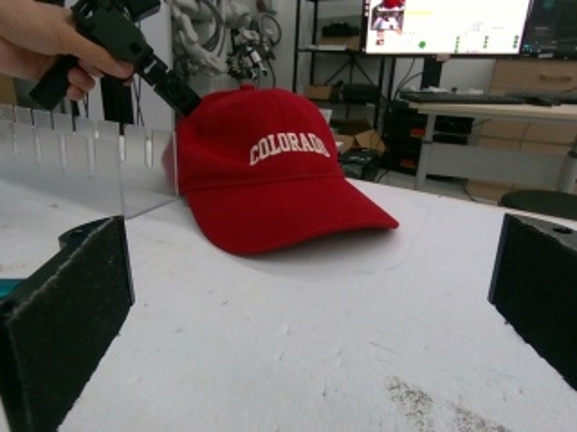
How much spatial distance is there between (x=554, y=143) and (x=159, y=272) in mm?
2374

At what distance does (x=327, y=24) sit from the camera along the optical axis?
10.303 feet

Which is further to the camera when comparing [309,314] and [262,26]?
[262,26]

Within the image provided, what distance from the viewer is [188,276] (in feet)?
0.82

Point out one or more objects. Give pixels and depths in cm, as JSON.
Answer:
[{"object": "rack", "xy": [56, 157], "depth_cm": 34.5}, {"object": "cap", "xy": [274, 180], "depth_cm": 32.0}]

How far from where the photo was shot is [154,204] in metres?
0.35

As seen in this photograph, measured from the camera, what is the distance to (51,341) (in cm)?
6.0

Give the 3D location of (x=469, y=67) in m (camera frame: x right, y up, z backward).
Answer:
(1.165, 0.960, -2.574)

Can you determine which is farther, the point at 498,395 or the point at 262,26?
the point at 262,26

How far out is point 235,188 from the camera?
32.3 cm

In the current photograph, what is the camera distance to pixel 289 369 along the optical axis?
0.590 feet

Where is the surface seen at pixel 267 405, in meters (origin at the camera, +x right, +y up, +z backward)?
(-0.009, -0.078, -0.161)

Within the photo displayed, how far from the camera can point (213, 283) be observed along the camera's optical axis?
243 mm

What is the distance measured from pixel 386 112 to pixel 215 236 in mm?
2832

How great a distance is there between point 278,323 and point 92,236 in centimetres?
15.0

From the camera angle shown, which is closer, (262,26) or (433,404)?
(433,404)

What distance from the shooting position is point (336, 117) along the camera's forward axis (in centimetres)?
321.9

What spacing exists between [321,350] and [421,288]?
9.0 centimetres
